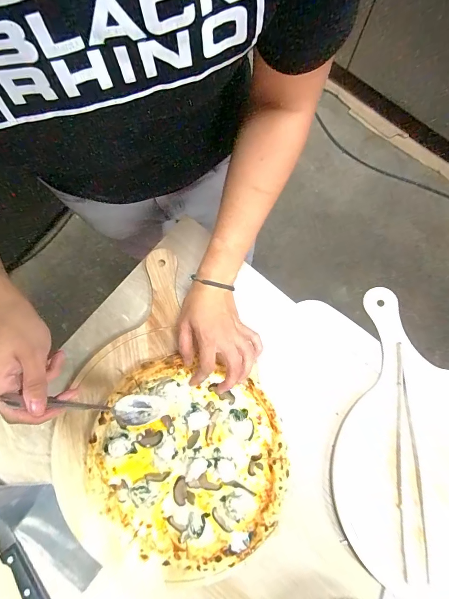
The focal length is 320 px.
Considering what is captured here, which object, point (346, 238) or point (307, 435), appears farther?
point (346, 238)

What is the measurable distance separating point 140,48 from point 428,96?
158.6cm

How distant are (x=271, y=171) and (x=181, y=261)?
0.204 meters

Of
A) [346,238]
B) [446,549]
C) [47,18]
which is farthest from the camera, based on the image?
[346,238]

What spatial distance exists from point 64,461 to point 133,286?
0.860ft

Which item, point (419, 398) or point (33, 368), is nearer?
point (33, 368)

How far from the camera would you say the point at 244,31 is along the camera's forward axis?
20.2 centimetres

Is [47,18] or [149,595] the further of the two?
[149,595]

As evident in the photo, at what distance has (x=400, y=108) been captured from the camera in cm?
148.4

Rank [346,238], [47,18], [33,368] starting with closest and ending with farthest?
[47,18], [33,368], [346,238]

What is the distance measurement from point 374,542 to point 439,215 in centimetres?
141.2

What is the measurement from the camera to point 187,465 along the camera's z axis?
43.1 centimetres

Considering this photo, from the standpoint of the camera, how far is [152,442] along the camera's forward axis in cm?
43.2

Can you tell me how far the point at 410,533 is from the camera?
0.417 m

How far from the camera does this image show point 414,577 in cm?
40.6

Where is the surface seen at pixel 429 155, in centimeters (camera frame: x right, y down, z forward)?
(91.4, -64.3, 143.1)

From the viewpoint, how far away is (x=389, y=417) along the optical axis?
450 mm

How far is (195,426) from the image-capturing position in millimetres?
436

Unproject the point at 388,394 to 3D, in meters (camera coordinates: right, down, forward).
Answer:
(0.234, 0.135, 0.458)

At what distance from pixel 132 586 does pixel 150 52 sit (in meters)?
0.586

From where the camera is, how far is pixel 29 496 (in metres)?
0.454

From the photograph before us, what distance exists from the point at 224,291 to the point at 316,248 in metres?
1.029

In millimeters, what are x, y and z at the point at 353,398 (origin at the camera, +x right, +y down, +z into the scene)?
(187, 145, 468)
